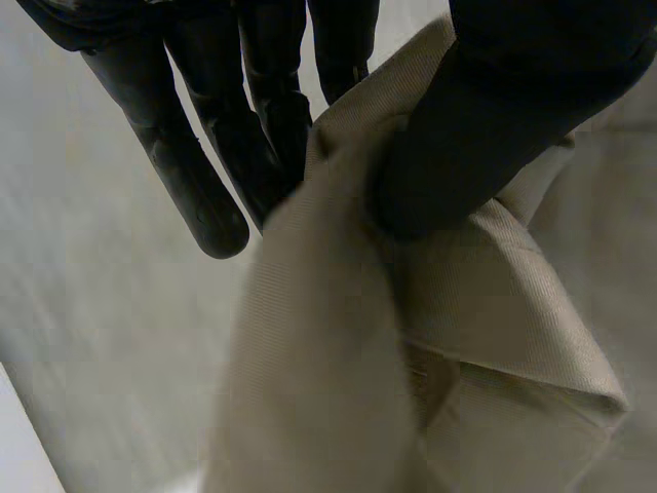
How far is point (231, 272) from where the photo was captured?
46.5 cm

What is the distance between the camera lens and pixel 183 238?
1.480 feet

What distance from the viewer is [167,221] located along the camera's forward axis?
445 mm

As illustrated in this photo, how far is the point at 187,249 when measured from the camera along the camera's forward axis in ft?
1.49
